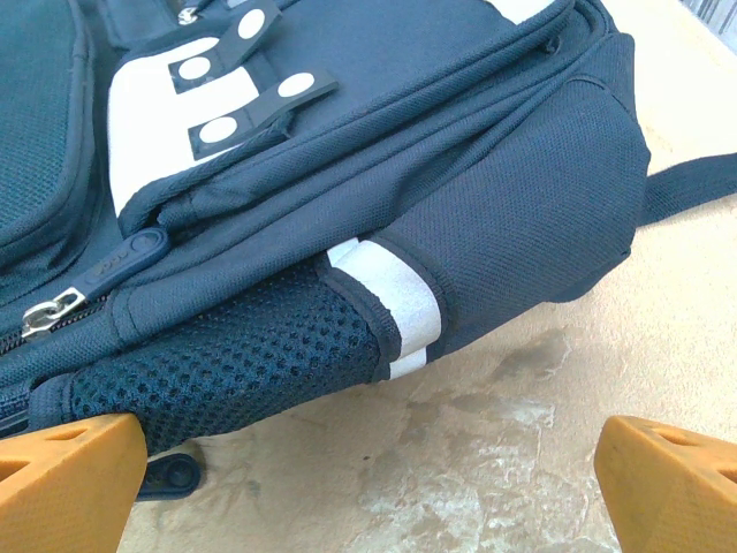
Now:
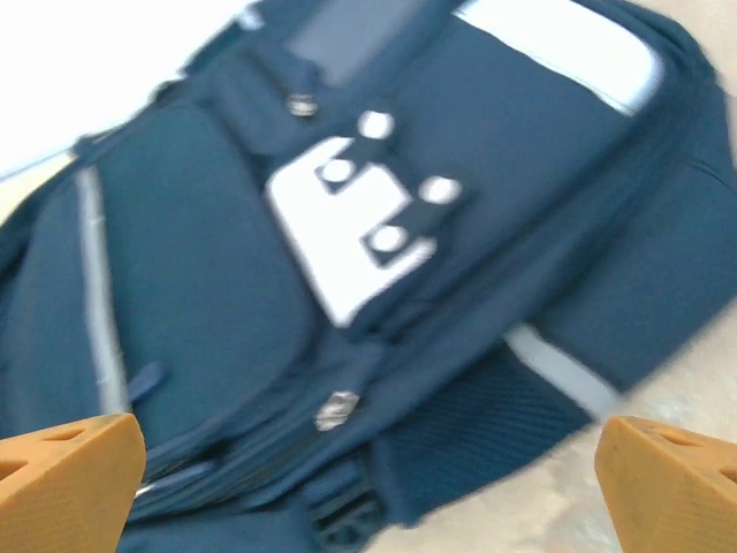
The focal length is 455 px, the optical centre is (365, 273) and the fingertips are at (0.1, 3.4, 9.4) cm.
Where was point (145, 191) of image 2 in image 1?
out of view
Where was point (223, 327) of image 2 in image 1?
out of view
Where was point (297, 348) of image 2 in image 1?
[28, 223]
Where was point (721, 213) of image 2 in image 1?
[610, 126]
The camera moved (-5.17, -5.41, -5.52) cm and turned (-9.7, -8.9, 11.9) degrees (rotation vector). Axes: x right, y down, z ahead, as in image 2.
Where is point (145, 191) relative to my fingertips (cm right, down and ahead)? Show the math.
In image 1: out of view, so can't triangulate
Depth by eye ≈ 29.1 cm
Right of the camera = (x - centre x) * depth / focal length = (145 - 365) * 29.1 / 455 = -14.1 cm
Down from the camera = (y - centre y) * depth / focal length = (191 - 273) * 29.1 / 455 = -5.2 cm
Offset = (right, down, depth) - fingertips = (-14.1, -5.2, 29.1) - (0.1, 3.4, 9.4) = (-14.2, -8.6, 19.7) cm
Is that point where the fingertips would close? no
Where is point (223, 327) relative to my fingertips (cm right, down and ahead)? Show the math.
In image 1: out of view, so can't triangulate
Depth by eye ≈ 21.6 cm
Right of the camera = (x - centre x) * depth / focal length = (223 - 365) * 21.6 / 455 = -6.7 cm
Down from the camera = (y - centre y) * depth / focal length = (327 - 273) * 21.6 / 455 = 2.6 cm
Offset = (right, down, depth) - fingertips = (-6.7, 2.6, 21.6) - (0.1, 3.4, 9.4) = (-6.8, -0.8, 12.2) cm
Is that point where the fingertips would close? no
